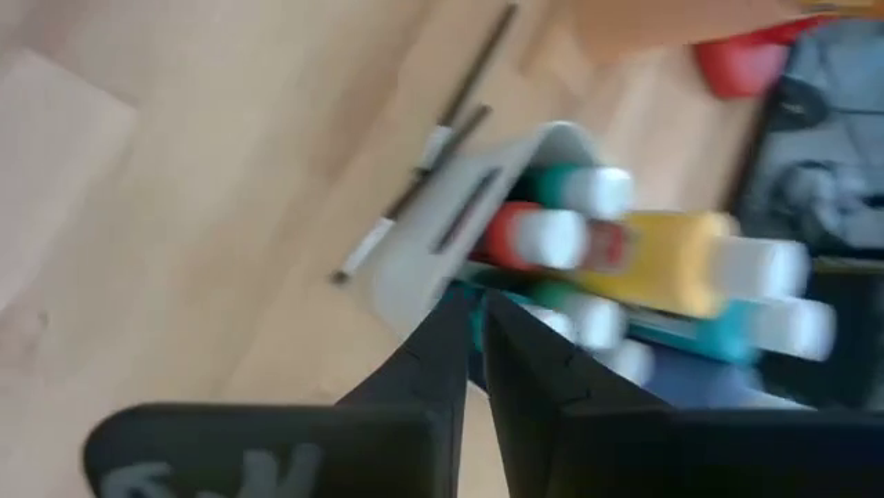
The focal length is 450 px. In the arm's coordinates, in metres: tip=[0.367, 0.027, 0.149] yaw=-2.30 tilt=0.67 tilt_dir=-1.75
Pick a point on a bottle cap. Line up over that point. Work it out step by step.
Bottle cap: at (793, 323)
Spot straight below the gripper: (293, 279)
Error right in the image ≈ 0.180 m
Error up in the image ≈ -0.016 m
Image right, in the arm's axes = (cos(yaw), sin(yaw)) = (cos(-2.30), sin(-2.30)) = (-0.666, -0.746)
Image up, in the arm's axes = (-sin(yaw), cos(yaw)) = (0.746, -0.666)
Move = error right × image right + error up × image up = 0.180 × (-0.666, -0.746) + (-0.016) × (0.746, -0.666) = (-0.132, -0.124) m
New position = tip + move = (0.367, 0.027) + (-0.132, -0.124) = (0.235, -0.097) m
Length of the move = √((-0.132)² + (-0.124)²) = 0.181 m
Lined up before moving (within 0.02 m)? 0.181 ≥ 0.02, so no
